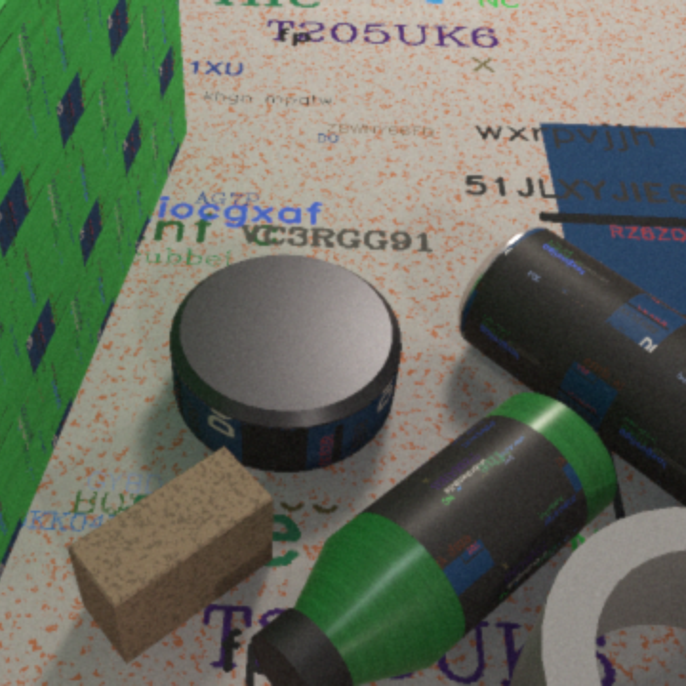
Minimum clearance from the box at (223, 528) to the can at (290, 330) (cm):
1.7
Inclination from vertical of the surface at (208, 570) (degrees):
0
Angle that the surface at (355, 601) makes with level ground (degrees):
25
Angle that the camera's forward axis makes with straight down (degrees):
42
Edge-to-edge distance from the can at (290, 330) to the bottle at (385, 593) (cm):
2.8
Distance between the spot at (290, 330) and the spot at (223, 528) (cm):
8.8
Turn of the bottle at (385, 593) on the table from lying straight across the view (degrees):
44
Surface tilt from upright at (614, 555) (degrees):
90
